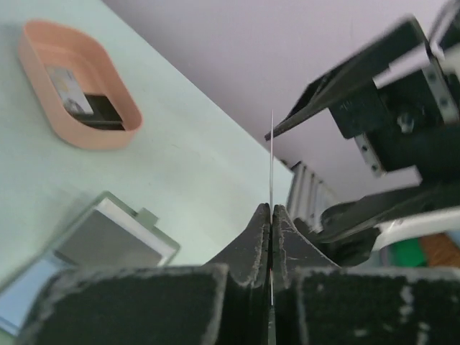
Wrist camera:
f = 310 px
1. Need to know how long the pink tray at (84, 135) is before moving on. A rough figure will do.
about 0.20 metres
